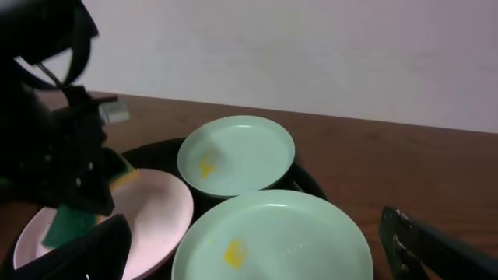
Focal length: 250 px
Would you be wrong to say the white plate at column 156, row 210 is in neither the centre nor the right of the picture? no
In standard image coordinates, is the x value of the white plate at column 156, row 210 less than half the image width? yes
